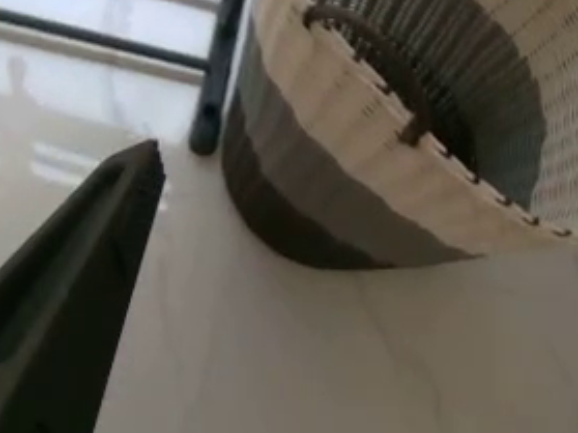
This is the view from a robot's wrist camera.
Input: Pixel (x=516, y=88) is less than 37 cm from camera, true?
Output: No.
Input: Pixel (x=313, y=208) is less than 120 cm from camera, true?
Output: Yes.
Input: Pixel (x=357, y=295) is less than 50 cm from camera, true?
Output: No.
Input: Pixel (x=562, y=396) is less than 150 cm from camera, true?
Output: Yes.
Input: Pixel (x=233, y=63) is less than 200 cm from camera, true?
Output: Yes.
Input: Pixel (x=382, y=247) is less than 160 cm from camera, true?
Output: Yes.
Input: Please report the distance between the lens and pixel (x=249, y=421). Report lengths in cm. Reply in plain English.
Output: About 87.3 cm from the camera.
